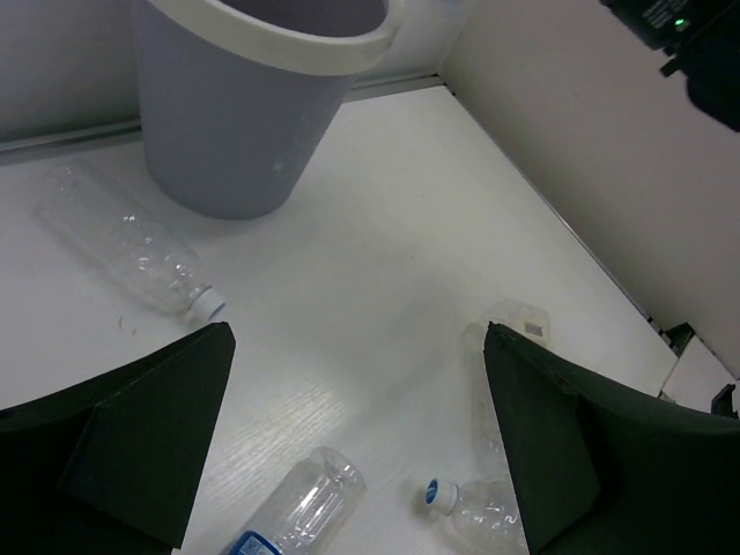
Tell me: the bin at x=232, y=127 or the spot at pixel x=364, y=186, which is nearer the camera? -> The bin at x=232, y=127.
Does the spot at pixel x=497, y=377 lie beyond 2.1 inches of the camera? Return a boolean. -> True
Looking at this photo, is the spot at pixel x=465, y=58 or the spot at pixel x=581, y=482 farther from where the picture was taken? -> The spot at pixel x=465, y=58.
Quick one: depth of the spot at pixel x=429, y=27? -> 34.1 inches.
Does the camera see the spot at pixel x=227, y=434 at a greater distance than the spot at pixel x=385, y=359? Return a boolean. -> False
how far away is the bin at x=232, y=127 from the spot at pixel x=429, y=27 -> 23.8 inches.
